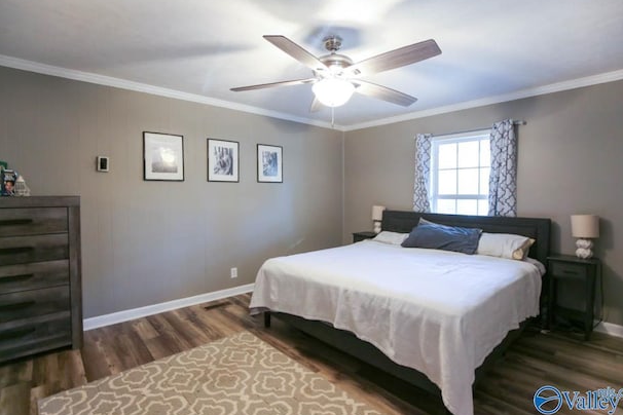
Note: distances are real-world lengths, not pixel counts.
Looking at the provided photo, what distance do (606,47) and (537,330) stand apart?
2.53 m

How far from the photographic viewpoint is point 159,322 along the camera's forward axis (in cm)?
325

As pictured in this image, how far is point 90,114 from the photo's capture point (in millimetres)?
3029

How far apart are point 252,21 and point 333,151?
132 inches

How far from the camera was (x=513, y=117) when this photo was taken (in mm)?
3574

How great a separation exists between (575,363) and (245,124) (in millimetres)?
4108

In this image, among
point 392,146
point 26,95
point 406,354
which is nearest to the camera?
point 406,354

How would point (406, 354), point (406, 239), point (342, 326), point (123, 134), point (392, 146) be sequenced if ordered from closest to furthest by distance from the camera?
1. point (406, 354)
2. point (342, 326)
3. point (123, 134)
4. point (406, 239)
5. point (392, 146)

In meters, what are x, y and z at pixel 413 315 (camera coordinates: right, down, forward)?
(0.62, 0.66, 1.92)

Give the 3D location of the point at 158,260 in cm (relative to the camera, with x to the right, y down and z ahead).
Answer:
(-171, 59, 350)

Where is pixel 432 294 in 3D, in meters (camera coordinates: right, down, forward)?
(0.77, 0.56, 2.01)

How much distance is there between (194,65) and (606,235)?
4.17 meters

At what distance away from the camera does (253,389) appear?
2122 mm

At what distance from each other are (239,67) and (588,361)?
3.80 metres

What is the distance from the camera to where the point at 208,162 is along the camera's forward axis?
3817 mm

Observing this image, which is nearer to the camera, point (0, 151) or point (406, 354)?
point (406, 354)

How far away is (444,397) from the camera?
1.70 metres

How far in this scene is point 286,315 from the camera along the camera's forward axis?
2887 millimetres

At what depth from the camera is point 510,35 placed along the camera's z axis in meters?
2.24

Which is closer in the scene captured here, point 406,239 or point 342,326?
point 342,326

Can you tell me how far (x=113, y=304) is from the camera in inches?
126

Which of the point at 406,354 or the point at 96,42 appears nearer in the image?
the point at 406,354

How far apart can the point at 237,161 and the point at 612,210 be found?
13.2ft
